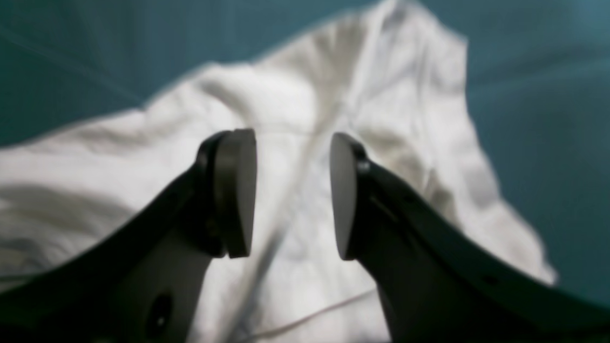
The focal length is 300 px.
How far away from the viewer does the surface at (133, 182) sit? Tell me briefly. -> The camera is 8.8 in from the surface at (133, 182).
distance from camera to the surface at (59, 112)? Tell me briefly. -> Maybe 9.9 in.
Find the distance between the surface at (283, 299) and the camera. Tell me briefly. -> Its depth is about 7.0 in.
